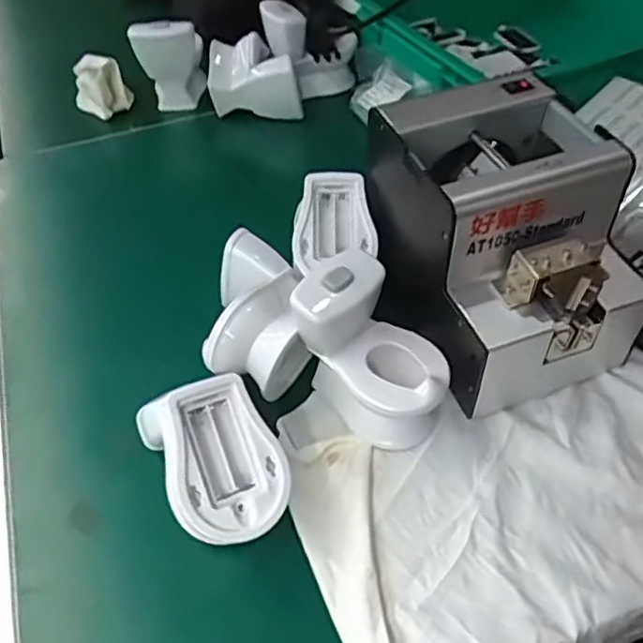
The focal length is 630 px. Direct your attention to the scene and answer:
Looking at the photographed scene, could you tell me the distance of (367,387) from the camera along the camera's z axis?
0.395 meters

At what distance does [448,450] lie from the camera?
1.364ft

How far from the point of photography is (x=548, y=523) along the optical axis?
1.258 ft

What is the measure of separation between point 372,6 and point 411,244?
0.327m

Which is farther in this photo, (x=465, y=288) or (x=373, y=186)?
(x=373, y=186)

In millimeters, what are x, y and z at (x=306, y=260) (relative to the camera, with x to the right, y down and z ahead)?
(-11, -45, 462)

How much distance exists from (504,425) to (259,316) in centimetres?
18.3

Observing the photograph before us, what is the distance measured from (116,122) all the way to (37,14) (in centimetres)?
33.2

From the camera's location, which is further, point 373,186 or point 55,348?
point 55,348

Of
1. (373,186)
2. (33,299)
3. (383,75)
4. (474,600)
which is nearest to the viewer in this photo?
(474,600)

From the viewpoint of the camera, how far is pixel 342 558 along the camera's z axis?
370mm

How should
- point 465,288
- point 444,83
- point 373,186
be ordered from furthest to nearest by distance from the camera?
point 444,83 > point 373,186 > point 465,288

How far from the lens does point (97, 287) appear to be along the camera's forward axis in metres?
0.794

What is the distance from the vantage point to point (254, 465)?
0.356m

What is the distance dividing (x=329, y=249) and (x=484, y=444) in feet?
0.576

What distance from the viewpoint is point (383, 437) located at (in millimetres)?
413

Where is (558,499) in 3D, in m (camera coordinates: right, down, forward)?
(0.148, 0.111, 0.393)

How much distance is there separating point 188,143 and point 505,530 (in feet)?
1.709

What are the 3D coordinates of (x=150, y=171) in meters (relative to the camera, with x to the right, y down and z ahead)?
(-0.196, -0.172, 0.721)

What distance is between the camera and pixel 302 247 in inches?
18.19

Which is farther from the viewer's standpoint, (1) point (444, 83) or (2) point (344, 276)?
(1) point (444, 83)

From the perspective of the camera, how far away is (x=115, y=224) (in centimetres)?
75.7

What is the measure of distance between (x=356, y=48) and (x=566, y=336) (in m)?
0.448
